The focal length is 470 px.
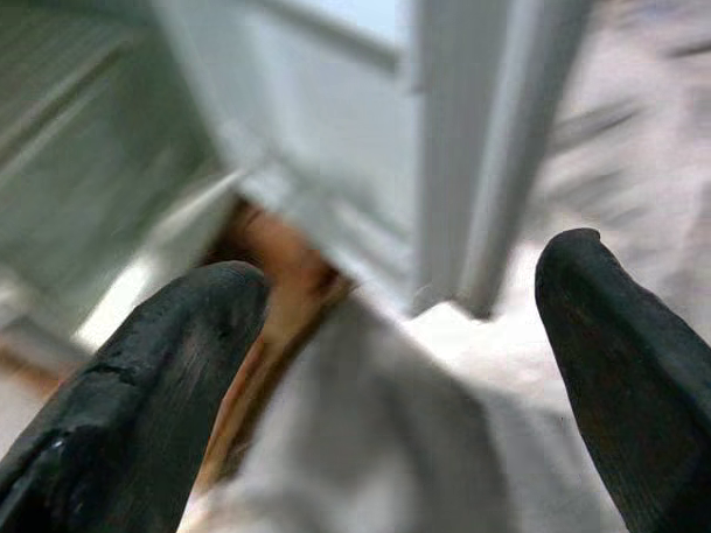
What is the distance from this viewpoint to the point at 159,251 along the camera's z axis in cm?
58.1

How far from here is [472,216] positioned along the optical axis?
0.403 m

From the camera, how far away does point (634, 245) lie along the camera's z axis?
89.1cm

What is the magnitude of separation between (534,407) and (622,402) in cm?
74.1

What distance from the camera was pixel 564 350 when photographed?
91 mm

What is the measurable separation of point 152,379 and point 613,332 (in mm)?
69

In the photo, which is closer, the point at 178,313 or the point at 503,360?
the point at 178,313

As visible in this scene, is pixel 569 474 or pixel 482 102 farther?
pixel 569 474

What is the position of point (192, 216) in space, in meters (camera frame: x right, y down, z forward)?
(-0.206, -0.063, 0.596)

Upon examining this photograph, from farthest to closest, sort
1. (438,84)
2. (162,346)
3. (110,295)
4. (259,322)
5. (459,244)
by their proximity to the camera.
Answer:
(110,295), (459,244), (438,84), (259,322), (162,346)

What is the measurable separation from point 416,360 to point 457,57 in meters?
0.609

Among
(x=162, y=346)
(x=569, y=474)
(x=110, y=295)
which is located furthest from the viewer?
(x=569, y=474)

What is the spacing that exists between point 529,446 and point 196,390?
0.746m

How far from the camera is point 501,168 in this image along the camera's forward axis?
34.7 cm

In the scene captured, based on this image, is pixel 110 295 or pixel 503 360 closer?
pixel 110 295

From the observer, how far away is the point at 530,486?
0.686 metres

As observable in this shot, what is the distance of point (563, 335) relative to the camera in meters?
0.091

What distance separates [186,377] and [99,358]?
13 millimetres

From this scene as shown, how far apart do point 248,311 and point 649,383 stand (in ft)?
0.230

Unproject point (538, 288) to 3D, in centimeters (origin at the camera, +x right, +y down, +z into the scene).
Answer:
(4.0, 0.5, 10.2)

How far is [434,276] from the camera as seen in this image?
0.457 m

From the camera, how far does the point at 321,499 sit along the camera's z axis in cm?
68.8

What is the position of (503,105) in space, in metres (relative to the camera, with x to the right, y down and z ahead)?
(0.096, -0.104, 0.303)
